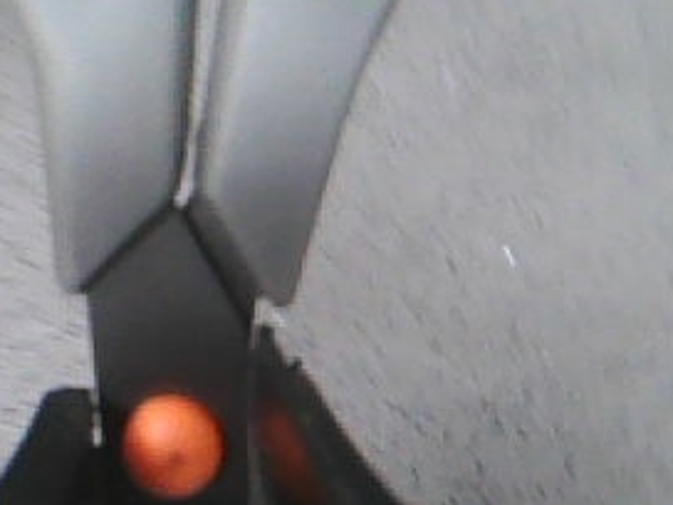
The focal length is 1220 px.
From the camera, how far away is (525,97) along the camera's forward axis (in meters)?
0.419

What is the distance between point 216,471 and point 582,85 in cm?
33.2

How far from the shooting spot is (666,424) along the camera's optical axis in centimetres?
40.2

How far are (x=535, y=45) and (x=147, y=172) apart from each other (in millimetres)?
327

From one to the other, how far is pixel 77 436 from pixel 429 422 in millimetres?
293

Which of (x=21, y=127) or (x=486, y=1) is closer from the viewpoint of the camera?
(x=21, y=127)

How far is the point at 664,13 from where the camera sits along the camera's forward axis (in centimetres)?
43.9

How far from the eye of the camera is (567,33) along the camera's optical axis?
429 millimetres

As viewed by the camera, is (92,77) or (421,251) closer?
(92,77)

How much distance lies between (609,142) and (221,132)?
1.059 ft

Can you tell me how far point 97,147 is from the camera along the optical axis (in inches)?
4.49

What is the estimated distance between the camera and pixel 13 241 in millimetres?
368

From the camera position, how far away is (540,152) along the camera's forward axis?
415 mm

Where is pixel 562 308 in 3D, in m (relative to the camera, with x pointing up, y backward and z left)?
(-0.017, -0.404, -0.070)

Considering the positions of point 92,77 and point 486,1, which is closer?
point 92,77

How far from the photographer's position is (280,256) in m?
0.122

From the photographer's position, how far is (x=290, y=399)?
10.7cm

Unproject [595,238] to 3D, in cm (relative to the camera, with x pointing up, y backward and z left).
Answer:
(0.5, -41.2, -8.2)

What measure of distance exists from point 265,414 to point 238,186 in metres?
0.024

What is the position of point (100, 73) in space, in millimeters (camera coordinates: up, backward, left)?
(17, -112, 22)

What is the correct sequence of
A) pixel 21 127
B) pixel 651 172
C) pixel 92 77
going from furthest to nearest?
pixel 651 172 > pixel 21 127 > pixel 92 77

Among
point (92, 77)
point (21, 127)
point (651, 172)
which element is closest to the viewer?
point (92, 77)

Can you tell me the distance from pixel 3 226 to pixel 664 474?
215 millimetres
